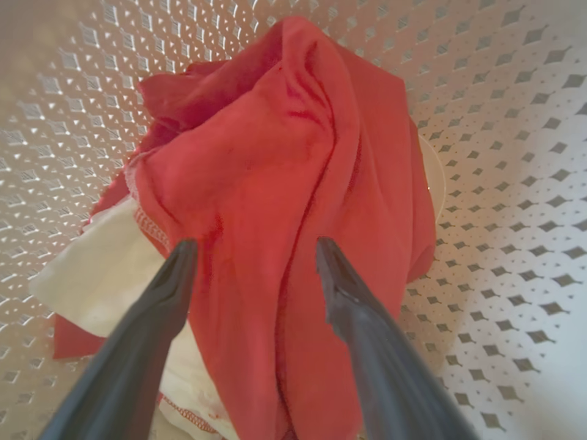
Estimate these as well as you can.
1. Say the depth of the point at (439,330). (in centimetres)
17.1
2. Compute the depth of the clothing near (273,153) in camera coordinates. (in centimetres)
11.5
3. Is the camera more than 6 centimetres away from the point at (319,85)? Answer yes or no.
Yes.
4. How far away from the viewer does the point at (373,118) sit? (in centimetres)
13.7
